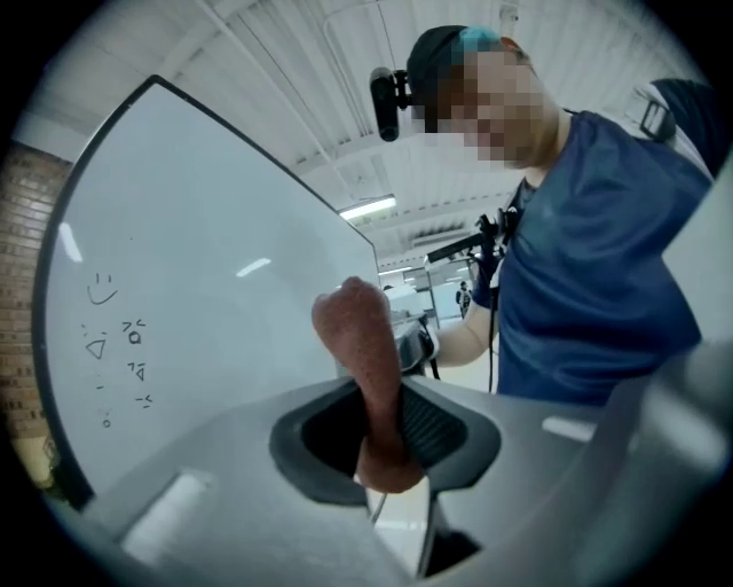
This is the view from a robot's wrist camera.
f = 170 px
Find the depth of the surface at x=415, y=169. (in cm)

182.2 centimetres

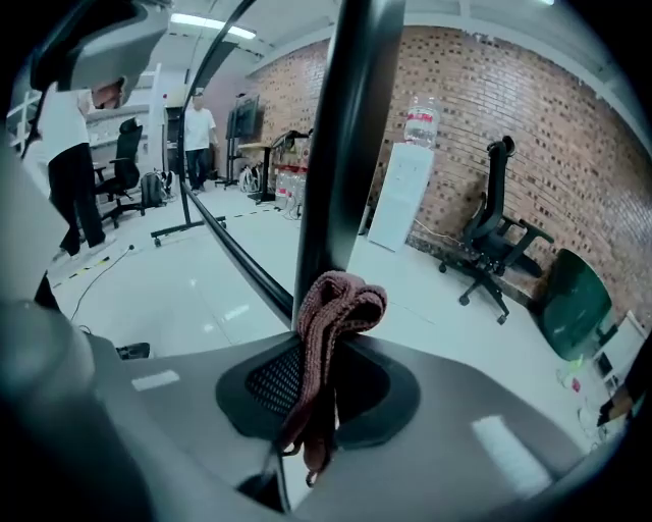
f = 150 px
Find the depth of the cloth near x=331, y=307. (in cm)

9.7 centimetres

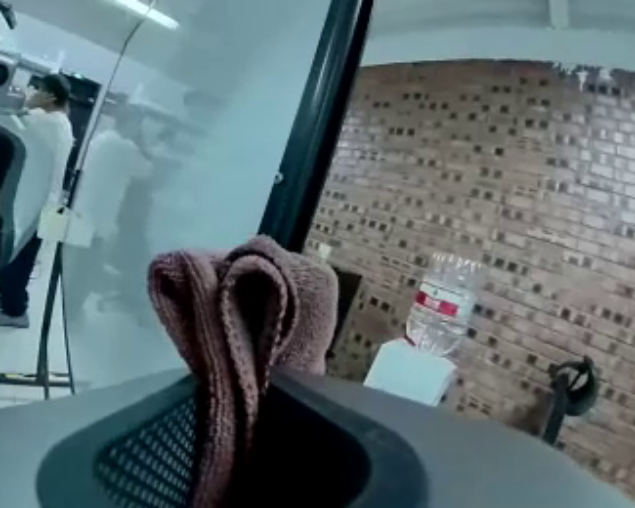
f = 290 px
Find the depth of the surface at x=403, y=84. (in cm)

172.7 centimetres

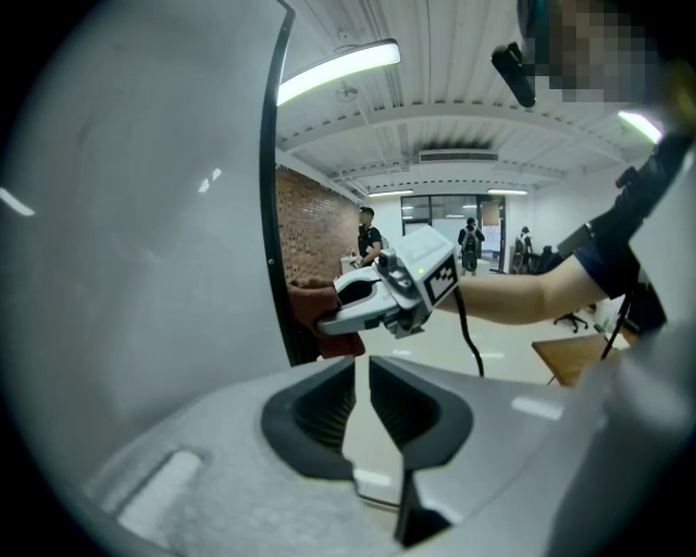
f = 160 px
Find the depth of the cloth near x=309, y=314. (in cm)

18.6 centimetres

